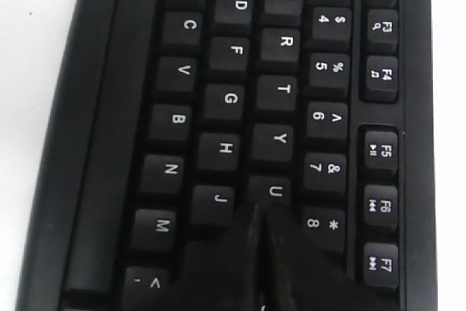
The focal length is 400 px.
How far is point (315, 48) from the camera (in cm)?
15.2
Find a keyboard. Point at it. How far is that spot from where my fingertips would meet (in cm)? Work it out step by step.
Where the fingertips would meet: at (263, 252), depth: about 12.0 cm
Keyboard: at (235, 60), depth: about 15.0 cm
Forward = object depth - fingertip depth = 15.0 - 12.0 = 3.0 cm
Right of the fingertips: about -1.0 cm
Down from the fingertips: about -6.4 cm
Straight-line distance = sqrt(forward^2 + right^2 + down^2) = sqrt(3.0^2 + (-1.0)^2 + (-6.4)^2) = 7.1 cm
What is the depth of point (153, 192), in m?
0.139
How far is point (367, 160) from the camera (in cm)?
13.8
